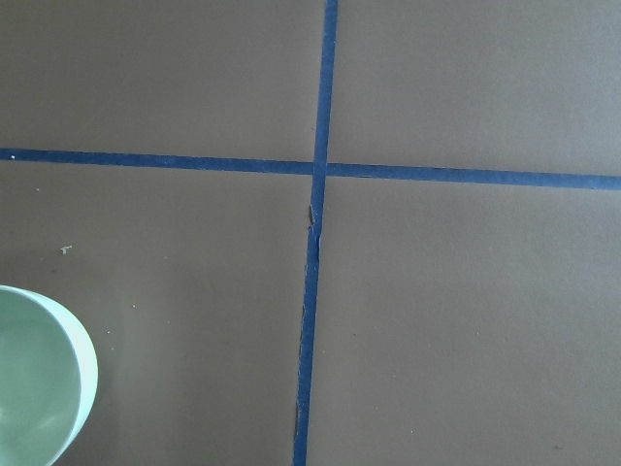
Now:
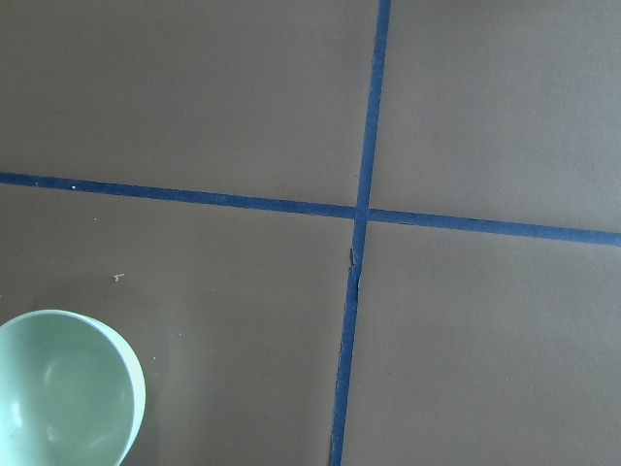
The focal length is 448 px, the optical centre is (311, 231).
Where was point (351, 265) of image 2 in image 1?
[311, 224]
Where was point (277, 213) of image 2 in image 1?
[230, 172]
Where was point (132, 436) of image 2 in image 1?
[81, 415]
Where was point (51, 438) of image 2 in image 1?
[4, 420]
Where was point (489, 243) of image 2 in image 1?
[455, 193]
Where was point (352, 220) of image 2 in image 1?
[310, 176]
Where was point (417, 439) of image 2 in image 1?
[387, 401]
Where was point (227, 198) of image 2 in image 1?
[176, 159]
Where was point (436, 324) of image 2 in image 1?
[402, 281]
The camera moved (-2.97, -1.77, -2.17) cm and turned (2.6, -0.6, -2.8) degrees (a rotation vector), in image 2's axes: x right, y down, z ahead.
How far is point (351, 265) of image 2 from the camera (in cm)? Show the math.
In image 1: (311, 224)
Lens distortion: small
Corrected for the turn = (311, 224) rotated by (-2.6, 0.6, 2.8) degrees = (316, 244)
Disparity in x = 316 - 351 = -35 px
Pixels from centre = 316 - 311 = 5 px
Depth = (focal length × move right - pixels from centre × move ahead) / disparity = (448 × (-2.97) - 5 × (-2.17)) / (-35) = (-1330.56 - (-10.85)) / (-35) = -1319.71 / (-35) = 37.7 cm
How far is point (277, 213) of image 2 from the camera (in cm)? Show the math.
In image 1: (230, 172)
Lens distortion: small
Corrected for the turn = (230, 172) rotated by (-2.6, 0.6, 2.8) degrees = (238, 189)
Disparity in x = 238 - 277 = -39 px
Pixels from centre = 238 - 311 = -73 px
Depth = (focal length × move right - pixels from centre × move ahead) / disparity = (448 × (-2.97) - (-73) × (-2.17)) / (-39) = (-1330.56 - 158.41) / (-39) = -1488.97 / (-39) = 38.2 cm
